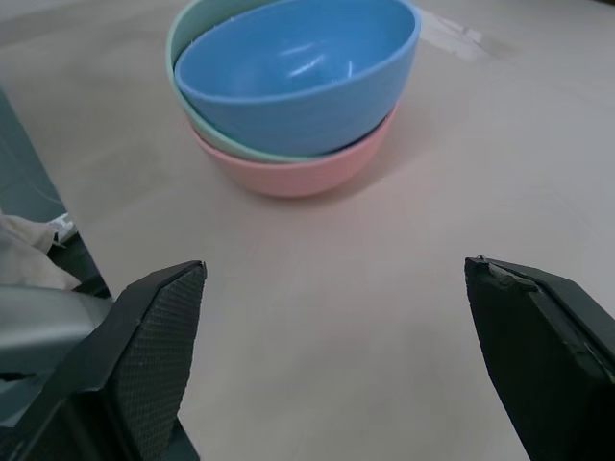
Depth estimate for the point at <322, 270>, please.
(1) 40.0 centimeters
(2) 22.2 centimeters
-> (2)
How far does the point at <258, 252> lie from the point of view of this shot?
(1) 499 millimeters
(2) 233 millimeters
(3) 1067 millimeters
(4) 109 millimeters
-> (2)
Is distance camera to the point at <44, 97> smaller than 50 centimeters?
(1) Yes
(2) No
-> (1)
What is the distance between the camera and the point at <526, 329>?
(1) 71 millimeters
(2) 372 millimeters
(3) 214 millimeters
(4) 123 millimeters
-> (1)
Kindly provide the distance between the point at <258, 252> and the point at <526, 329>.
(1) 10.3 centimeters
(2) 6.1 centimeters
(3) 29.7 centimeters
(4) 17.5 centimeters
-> (4)
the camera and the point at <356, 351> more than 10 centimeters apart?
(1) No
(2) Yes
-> (2)
